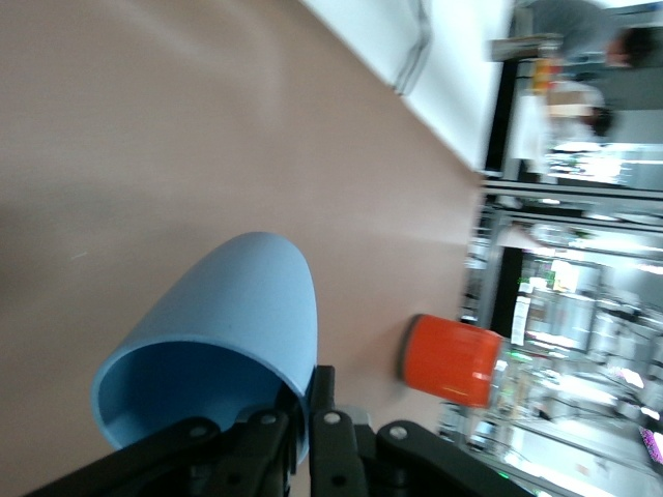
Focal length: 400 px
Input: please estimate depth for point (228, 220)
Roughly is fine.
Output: 16 inches.
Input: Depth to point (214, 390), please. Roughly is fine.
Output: 7 inches.
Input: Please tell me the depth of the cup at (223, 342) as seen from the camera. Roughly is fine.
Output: 5 inches.
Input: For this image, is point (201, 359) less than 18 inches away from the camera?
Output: Yes.
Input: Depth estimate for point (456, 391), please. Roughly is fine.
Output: 33 inches.
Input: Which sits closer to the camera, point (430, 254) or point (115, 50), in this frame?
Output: Point (115, 50).
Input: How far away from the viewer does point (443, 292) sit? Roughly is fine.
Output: 45 inches.
